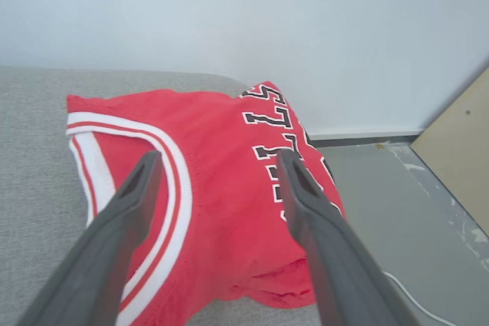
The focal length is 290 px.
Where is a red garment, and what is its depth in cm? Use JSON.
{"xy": [218, 252], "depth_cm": 17.1}
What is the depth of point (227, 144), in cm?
21.6
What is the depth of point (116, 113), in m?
0.220
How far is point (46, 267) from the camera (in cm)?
18.1
